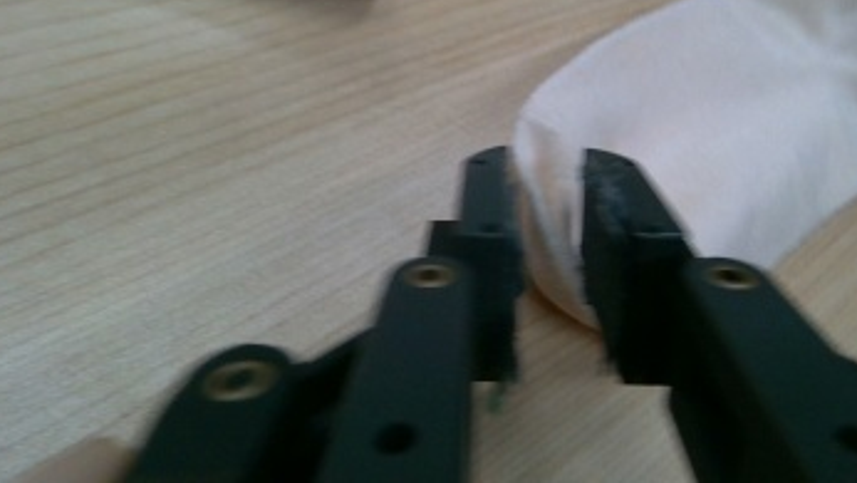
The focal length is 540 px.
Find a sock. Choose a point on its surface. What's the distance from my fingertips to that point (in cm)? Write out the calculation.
Where the fingertips would meet: pixel (538, 221), depth ≈ 11.4 cm
Sock: pixel (764, 92), depth ≈ 16.7 cm
Ahead = object depth − fingertip depth = 16.7 − 11.4 = 5.3 cm
Right of the fingertips ≈ 7.5 cm
Down from the fingertips ≈ -3.7 cm
Straight-line distance = √(ahead² + right² + down²) = √(5.3² + 7.5² + (-3.7)²) = 9.9 cm
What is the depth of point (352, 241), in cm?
11.6
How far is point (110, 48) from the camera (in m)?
0.12
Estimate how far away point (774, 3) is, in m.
0.19
